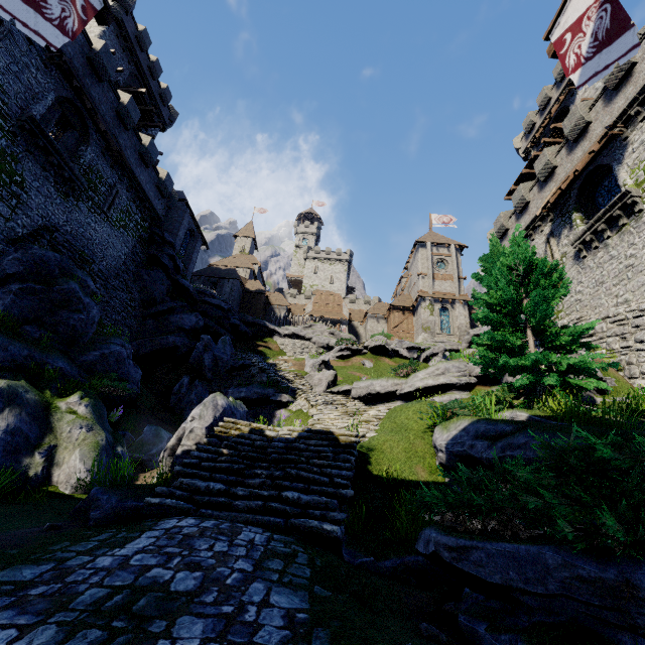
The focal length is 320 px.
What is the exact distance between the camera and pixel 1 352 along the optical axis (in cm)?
1053

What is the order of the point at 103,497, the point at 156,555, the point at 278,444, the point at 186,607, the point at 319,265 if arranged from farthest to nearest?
the point at 319,265, the point at 278,444, the point at 103,497, the point at 156,555, the point at 186,607

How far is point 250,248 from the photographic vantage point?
60.1 m

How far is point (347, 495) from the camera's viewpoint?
6383mm

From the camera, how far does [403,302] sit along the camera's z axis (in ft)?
147

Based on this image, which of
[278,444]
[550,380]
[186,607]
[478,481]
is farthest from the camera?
[550,380]

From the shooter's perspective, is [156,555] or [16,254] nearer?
[156,555]

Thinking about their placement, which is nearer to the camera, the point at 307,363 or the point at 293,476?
the point at 293,476

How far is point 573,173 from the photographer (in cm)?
2020

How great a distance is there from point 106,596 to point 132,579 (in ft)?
1.11

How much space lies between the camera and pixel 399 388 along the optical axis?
18.1 metres

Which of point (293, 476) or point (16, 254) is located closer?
point (293, 476)

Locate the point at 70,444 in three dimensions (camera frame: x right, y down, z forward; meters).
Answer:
(-7.53, 3.65, 9.62)

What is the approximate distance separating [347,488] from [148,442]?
1074 cm

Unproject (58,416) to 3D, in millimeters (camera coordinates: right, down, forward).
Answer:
(-8242, 2947, 10086)

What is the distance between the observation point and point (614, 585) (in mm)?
2744

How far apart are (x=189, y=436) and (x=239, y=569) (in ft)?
18.0

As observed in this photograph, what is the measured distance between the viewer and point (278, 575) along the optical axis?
3.73 metres

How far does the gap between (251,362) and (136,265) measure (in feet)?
41.5

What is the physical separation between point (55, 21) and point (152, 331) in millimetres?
23172

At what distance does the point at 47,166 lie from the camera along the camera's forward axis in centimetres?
1700

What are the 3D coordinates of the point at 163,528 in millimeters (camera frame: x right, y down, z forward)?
(-2330, 3026, 4734)

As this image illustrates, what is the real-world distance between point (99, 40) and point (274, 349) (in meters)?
26.3
